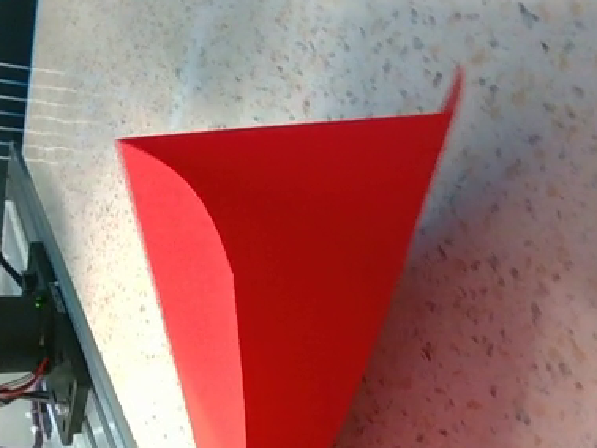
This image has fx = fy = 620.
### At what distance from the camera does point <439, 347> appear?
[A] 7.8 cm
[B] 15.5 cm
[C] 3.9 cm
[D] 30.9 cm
B

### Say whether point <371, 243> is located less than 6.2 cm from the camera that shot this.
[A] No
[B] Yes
A

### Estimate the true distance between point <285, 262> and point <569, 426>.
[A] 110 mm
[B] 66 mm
B

